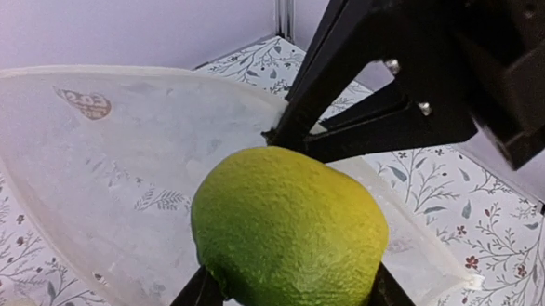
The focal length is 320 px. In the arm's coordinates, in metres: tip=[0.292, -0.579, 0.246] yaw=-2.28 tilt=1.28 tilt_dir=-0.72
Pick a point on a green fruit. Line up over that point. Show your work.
Green fruit: pixel (290, 234)
Where the gripper would land: (292, 275)
Error right in the picture ≈ -0.001 m
Error up in the picture ≈ 0.002 m
Picture right, in the arm's axes = (cos(yaw), sin(yaw)) = (cos(-2.28), sin(-2.28)) = (-0.651, -0.759)
Picture up, in the arm's axes = (-sin(yaw), cos(yaw)) = (0.759, -0.651)
Move = error right × picture right + error up × picture up = -0.001 × (-0.651, -0.759) + 0.002 × (0.759, -0.651) = (0.002, -0.001) m
Target = tip + move = (0.292, -0.579) + (0.002, -0.001) = (0.294, -0.580) m
Length of the move = √(0.002² + (-0.001)²) = 0.002 m
Lined up before the move (within 0.02 m)? 0.002 < 0.02, so yes
